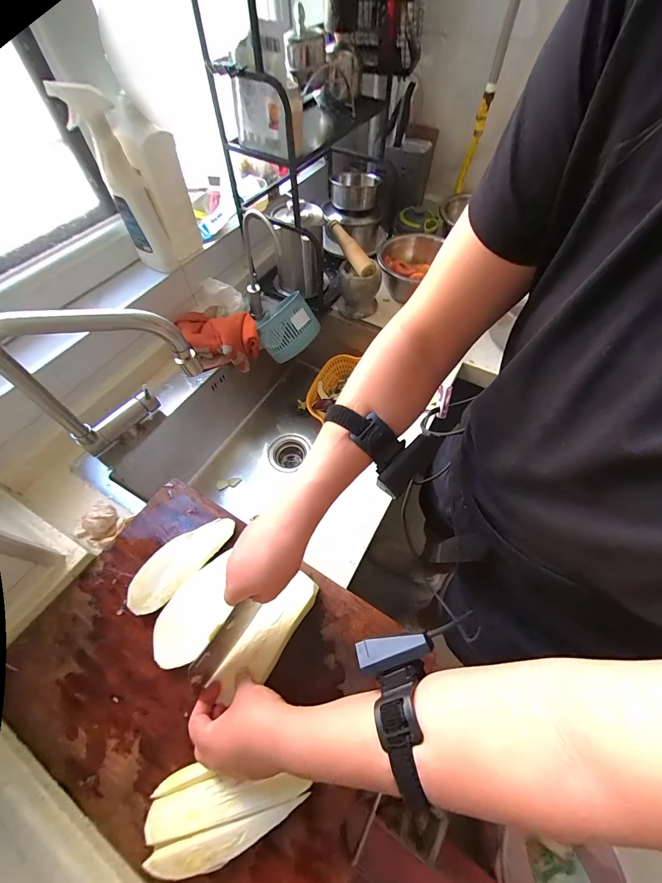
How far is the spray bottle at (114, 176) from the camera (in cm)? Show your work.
Edges: (65, 82), (173, 270)
True size ≈ 36.7 cm
Size in pixels = √((173 − 65)² + (270 − 82)²) = 217 px
Focal length ≈ 330 px
Depth = focal length × true size / size in pixels = 330 × 36.7 / 217 = 55.8 cm
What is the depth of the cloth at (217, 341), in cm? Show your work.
Edges: (180, 332), (258, 332)
True size ≈ 17.7 cm
Size in pixels = 258 − 180 = 78 px
Depth = focal length × true size / size in pixels = 330 × 17.7 / 78 = 74.9 cm
